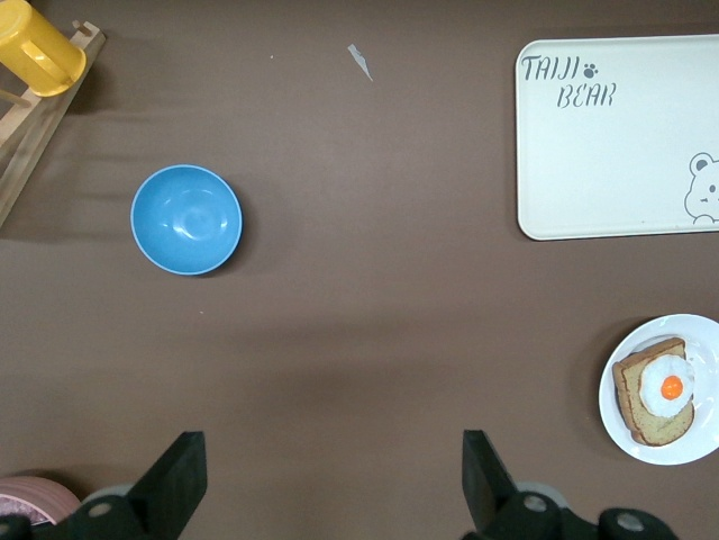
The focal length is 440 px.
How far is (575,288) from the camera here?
622 mm

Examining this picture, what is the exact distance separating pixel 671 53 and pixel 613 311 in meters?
0.361

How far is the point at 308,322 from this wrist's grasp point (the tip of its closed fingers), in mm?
448

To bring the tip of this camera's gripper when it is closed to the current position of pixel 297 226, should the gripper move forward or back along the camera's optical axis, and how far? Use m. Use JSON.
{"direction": "forward", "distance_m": 0.429}

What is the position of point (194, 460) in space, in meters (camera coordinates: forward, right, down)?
(0.141, -0.055, 0.060)

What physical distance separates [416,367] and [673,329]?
0.371 metres

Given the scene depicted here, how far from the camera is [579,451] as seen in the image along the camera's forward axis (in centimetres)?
64.9

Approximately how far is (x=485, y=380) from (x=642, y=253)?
0.290 metres

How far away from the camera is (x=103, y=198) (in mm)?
575

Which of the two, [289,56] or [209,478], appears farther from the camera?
[209,478]

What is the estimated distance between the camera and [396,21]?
57.2 cm

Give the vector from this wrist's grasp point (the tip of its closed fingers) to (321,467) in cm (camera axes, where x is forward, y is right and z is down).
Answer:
(46.5, -5.0, 21.7)

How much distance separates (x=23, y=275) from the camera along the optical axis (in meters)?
0.580

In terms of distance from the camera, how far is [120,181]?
0.574 m

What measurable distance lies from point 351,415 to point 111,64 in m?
0.569

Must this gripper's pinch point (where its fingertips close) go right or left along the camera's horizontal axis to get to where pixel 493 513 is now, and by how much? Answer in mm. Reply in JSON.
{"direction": "right", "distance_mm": 44}

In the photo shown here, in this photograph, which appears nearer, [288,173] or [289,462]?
[288,173]

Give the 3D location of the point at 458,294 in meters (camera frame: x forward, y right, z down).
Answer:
(0.614, 0.134, 0.027)

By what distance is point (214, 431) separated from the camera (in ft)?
2.021

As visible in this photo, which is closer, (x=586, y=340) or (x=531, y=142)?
(x=531, y=142)

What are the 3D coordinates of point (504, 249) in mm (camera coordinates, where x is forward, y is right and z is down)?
(611, 199, -36)

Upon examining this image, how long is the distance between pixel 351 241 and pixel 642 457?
1.725 feet

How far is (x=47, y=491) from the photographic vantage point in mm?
560

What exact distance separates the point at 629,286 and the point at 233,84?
620mm

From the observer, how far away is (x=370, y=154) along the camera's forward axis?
1.929 feet
